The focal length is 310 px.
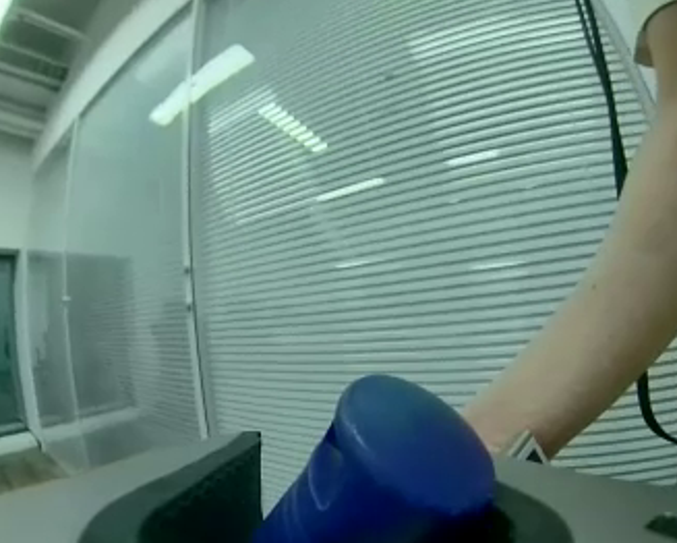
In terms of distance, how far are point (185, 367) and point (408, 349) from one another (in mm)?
716

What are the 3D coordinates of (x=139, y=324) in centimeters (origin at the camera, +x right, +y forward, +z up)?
(-75.5, 105.7, -19.9)

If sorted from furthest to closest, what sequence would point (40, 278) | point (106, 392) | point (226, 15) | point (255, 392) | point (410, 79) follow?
1. point (40, 278)
2. point (106, 392)
3. point (226, 15)
4. point (255, 392)
5. point (410, 79)

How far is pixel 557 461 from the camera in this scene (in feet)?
1.553

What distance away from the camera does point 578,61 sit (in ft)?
1.598

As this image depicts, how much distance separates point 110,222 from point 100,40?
62.28 inches

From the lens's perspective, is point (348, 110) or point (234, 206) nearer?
point (348, 110)

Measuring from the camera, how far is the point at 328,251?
721 mm

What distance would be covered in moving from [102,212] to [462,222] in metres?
1.540

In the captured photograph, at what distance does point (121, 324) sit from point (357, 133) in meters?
1.171

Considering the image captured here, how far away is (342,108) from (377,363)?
60.3cm

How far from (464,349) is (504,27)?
695mm

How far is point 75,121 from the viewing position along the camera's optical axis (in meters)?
1.612

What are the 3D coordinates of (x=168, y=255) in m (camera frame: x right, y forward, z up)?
(-0.575, 0.981, 0.055)

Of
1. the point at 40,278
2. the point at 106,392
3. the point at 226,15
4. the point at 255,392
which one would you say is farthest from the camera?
the point at 40,278

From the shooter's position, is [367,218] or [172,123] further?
[172,123]

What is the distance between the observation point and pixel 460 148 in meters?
0.597

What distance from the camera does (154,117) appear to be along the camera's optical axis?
1.107 metres

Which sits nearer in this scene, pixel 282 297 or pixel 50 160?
pixel 282 297

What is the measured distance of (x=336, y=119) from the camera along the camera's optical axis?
0.729m

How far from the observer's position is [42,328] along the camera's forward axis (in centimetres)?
176.3

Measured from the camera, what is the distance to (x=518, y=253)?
0.542 metres

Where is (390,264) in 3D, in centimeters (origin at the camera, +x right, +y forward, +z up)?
(10.8, 65.3, 1.5)
